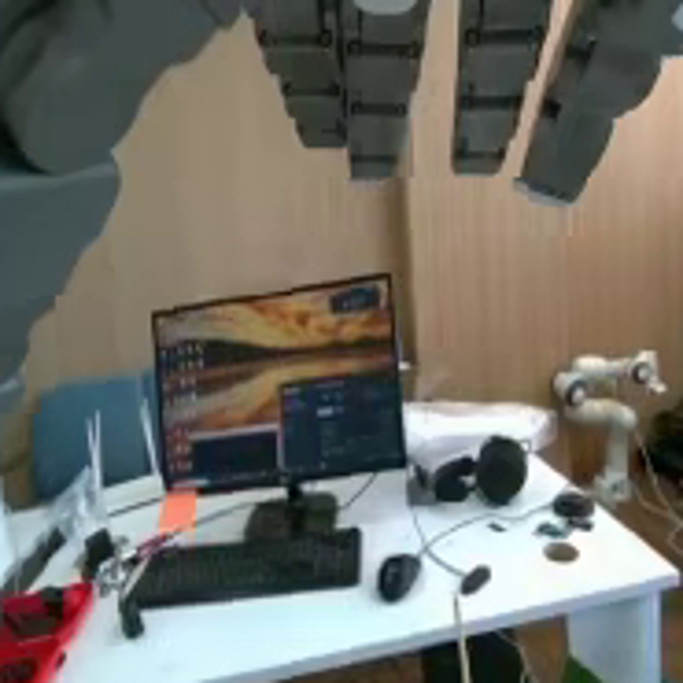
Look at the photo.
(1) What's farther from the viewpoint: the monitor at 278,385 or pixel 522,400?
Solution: Pixel 522,400
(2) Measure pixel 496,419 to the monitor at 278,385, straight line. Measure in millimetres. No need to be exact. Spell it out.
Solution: Five hundred fourteen millimetres
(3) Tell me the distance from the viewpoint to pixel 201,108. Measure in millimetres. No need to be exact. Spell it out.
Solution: Two thousand five hundred eighty-five millimetres
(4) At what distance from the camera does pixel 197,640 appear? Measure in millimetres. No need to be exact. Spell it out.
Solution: Eight hundred twelve millimetres
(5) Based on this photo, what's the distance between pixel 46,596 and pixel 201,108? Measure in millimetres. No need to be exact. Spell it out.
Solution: Two thousand seventy-five millimetres
